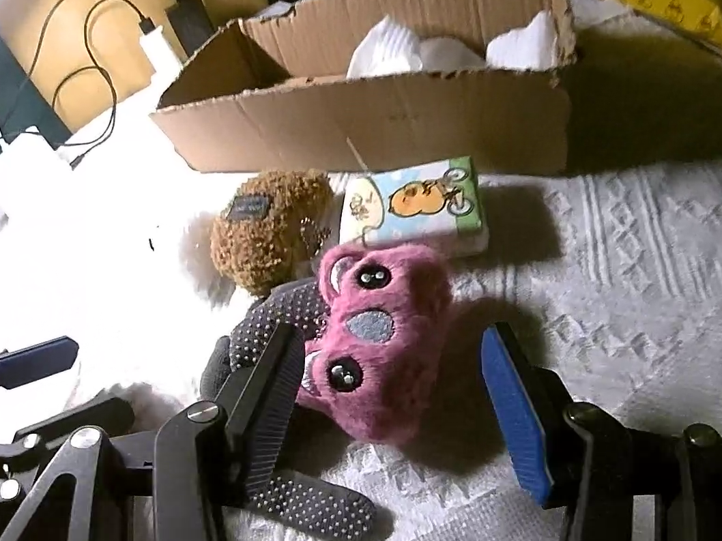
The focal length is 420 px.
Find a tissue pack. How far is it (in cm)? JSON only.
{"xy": [426, 204], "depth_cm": 18.2}
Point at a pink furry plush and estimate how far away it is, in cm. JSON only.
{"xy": [370, 370], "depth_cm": 13.1}
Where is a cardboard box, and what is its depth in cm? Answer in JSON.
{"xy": [267, 96], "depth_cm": 20.1}
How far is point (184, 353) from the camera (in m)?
0.19
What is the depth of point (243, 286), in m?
0.19
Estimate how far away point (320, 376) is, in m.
0.13
